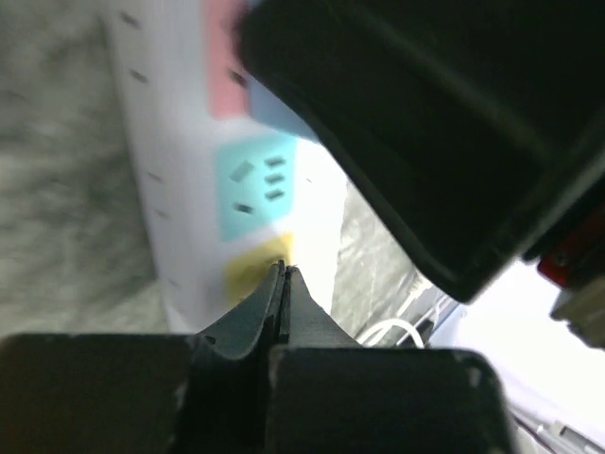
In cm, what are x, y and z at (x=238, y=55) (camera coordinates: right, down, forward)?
(-1.6, -4.5, 9.5)

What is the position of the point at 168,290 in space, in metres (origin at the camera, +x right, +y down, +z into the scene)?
(-0.052, 0.024, 0.144)

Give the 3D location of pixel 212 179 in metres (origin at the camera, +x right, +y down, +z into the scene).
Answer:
(-0.027, -0.015, 0.112)

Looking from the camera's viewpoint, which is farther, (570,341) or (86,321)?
(570,341)

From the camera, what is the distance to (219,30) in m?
0.09

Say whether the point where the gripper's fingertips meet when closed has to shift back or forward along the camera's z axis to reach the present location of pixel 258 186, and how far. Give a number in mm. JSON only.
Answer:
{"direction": "back", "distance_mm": 23}

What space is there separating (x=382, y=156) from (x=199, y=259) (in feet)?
0.26

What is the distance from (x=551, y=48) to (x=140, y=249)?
13.3 cm

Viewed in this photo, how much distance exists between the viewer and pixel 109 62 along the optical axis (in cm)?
10.4

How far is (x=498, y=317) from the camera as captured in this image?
0.65 metres

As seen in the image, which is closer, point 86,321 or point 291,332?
point 291,332

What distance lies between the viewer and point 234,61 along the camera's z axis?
0.10 m

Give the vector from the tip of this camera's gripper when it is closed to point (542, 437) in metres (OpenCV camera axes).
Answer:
(0.421, 0.340, 0.481)

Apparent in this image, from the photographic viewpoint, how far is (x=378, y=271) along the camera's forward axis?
307 mm

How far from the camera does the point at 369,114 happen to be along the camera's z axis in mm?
67

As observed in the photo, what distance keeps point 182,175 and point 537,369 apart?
2.394 ft

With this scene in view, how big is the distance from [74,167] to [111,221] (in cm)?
2.2

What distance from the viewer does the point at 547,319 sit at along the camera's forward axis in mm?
579

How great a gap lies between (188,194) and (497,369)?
2.474 ft

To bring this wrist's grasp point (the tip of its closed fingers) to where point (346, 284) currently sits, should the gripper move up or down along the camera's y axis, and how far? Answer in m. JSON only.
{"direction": "down", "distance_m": 0.023}

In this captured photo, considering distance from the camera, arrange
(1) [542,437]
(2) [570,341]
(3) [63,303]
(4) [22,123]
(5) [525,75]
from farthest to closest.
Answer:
(1) [542,437]
(2) [570,341]
(3) [63,303]
(4) [22,123]
(5) [525,75]

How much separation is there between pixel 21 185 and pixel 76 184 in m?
0.01

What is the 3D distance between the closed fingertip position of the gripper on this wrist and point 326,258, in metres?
0.04

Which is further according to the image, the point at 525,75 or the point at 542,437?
the point at 542,437

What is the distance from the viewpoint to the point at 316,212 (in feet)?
0.51

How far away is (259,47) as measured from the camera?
0.08 metres

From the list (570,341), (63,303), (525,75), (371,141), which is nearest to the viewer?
(525,75)
